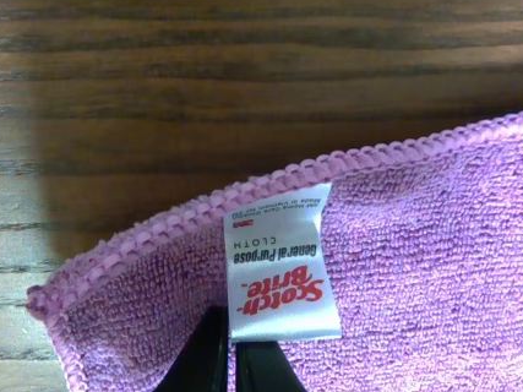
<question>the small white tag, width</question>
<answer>Approximately 0.8 inches.</answer>
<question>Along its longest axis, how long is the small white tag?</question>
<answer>Approximately 1.1 inches.</answer>
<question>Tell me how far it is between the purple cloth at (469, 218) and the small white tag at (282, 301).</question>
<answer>Approximately 1.9 inches.</answer>
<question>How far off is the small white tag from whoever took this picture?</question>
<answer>Approximately 3.1 inches.</answer>
